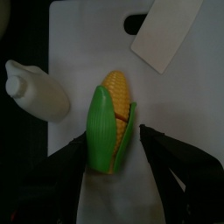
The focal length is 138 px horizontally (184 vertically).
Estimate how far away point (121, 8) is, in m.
0.170
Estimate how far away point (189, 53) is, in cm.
16.5
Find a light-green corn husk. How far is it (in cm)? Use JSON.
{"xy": [102, 131], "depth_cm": 12.1}
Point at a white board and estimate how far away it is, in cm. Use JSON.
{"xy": [78, 52], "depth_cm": 16.6}
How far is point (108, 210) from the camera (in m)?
0.149
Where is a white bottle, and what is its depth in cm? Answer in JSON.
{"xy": [36, 87], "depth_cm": 10.9}
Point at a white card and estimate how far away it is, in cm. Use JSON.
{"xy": [166, 39], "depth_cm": 16.6}
